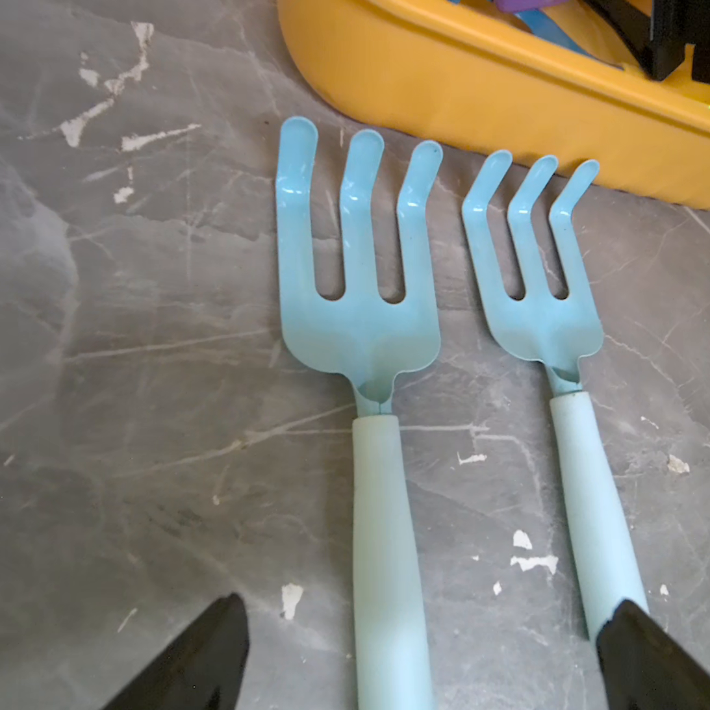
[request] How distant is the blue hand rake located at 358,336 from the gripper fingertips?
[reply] The fingertips are 0.102 meters from the blue hand rake located at 358,336.
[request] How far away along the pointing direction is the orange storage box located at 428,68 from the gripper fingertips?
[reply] About 0.130 meters.
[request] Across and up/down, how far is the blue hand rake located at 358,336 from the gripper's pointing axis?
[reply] Aligning the claw with the blue hand rake located at 358,336 in the gripper's frame takes 0.023 meters to the left and 0.024 meters up.
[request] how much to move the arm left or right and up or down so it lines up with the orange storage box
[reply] Move 0.004 meters to the right and 0.111 meters up to align with the orange storage box.
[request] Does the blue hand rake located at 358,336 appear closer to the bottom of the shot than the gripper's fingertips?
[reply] No.
